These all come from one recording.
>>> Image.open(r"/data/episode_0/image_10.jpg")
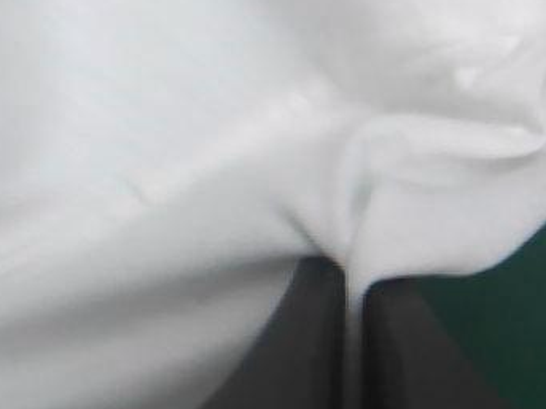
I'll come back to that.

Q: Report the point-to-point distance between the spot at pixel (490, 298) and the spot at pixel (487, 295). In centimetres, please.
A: Approximately 0.1 cm
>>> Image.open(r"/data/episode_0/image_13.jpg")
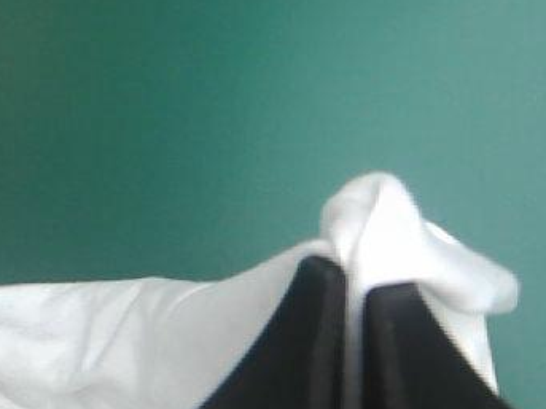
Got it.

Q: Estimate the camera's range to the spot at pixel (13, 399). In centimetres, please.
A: Approximately 31.6 cm
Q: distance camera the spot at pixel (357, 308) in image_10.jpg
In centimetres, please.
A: Approximately 10.5 cm
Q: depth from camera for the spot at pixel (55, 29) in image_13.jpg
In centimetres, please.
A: Approximately 38.1 cm
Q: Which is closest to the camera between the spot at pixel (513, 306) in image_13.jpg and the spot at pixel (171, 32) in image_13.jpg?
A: The spot at pixel (513, 306) in image_13.jpg
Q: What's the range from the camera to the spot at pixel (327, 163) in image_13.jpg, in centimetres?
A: Approximately 34.1 cm
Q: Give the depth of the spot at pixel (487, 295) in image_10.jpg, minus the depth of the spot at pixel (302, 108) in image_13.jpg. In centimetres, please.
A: -18.4 cm
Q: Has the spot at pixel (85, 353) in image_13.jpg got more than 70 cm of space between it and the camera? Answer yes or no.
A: No
